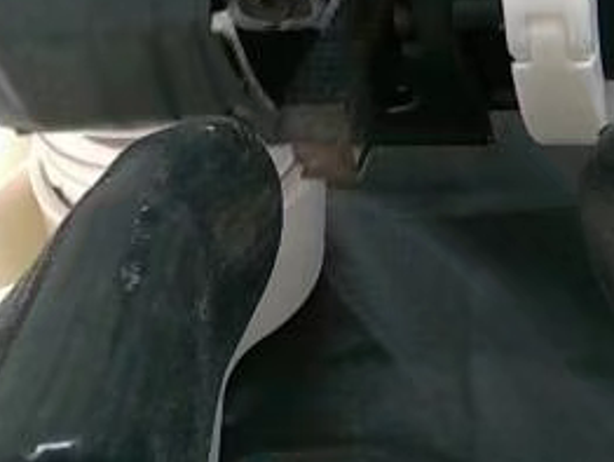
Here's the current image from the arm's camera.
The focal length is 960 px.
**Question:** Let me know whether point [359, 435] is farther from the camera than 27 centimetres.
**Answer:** No

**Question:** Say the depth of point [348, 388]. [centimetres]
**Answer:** That's 17.6 centimetres.

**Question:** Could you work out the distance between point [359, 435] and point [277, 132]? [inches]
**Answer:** Roughly 2.9 inches.

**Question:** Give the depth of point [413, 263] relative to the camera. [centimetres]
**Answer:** About 19.5 centimetres.

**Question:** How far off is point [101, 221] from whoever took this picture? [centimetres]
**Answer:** That's 7.4 centimetres.

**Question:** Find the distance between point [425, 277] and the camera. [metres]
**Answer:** 0.193 metres, roughly.

